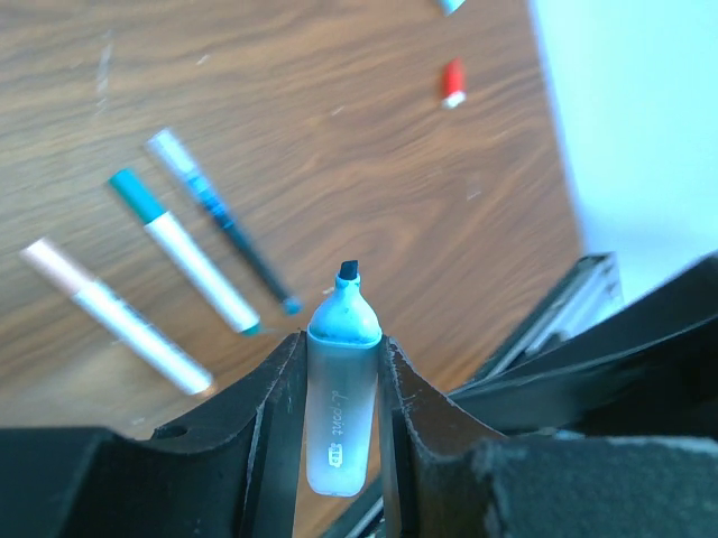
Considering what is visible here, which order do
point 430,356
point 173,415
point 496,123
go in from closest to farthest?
point 173,415 → point 430,356 → point 496,123

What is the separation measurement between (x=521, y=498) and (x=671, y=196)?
68.9 centimetres

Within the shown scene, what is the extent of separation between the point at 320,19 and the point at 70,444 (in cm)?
35.7

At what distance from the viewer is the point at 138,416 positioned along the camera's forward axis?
0.243 metres

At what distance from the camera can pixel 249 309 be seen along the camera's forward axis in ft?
0.929

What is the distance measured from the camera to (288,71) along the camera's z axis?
1.012 feet

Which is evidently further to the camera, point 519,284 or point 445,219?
point 519,284

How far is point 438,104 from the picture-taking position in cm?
41.6

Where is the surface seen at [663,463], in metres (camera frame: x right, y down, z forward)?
(0.024, 0.015, 0.034)

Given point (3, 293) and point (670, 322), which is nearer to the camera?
point (670, 322)

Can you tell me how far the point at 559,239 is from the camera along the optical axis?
1.914 feet

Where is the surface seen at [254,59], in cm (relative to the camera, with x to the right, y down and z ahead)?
(-7.5, -14.2, 29.1)

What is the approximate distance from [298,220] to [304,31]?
139 millimetres

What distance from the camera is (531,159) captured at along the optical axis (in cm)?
53.5

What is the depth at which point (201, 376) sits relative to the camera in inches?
10.17

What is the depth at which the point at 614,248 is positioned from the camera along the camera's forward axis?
2.179 ft

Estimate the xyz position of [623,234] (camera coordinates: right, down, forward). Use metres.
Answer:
(0.383, -0.056, 0.646)

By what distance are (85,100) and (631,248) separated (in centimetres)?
68.8

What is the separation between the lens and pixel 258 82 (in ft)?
0.961

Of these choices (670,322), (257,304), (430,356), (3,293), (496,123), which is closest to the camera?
(670,322)

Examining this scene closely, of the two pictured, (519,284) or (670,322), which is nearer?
(670,322)

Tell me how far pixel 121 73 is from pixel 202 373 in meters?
0.176

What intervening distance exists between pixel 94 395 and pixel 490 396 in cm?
20.2
